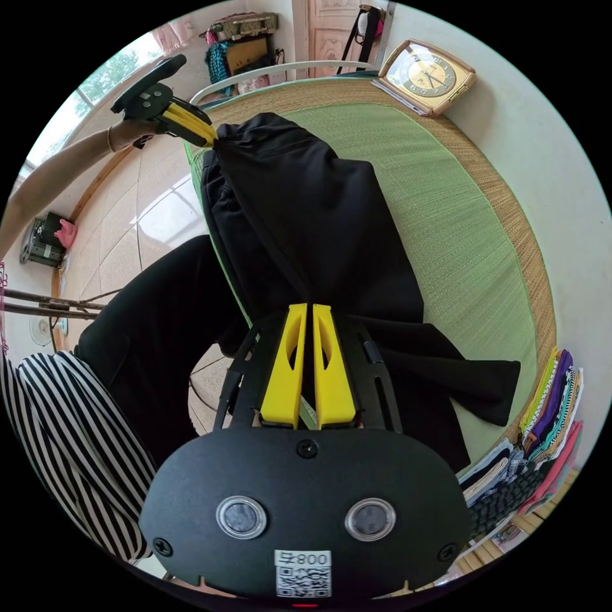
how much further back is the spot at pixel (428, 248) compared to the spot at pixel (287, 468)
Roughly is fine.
It's 26 centimetres farther away.
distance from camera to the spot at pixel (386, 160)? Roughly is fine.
Roughly 31 centimetres from the viewpoint.
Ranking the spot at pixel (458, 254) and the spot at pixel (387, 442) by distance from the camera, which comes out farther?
The spot at pixel (458, 254), by depth.
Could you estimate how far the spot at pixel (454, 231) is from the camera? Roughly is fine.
I'd estimate 30 centimetres.
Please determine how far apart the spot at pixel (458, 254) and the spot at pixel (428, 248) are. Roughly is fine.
About 9 centimetres.
